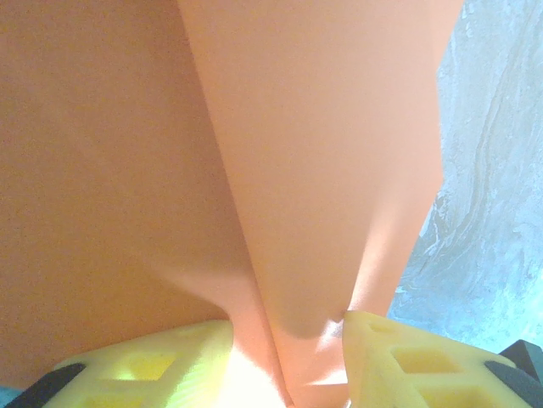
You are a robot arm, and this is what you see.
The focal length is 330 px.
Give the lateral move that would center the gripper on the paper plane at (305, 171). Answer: Right 0.005 m
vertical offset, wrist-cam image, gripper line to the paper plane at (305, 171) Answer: Up 0.048 m
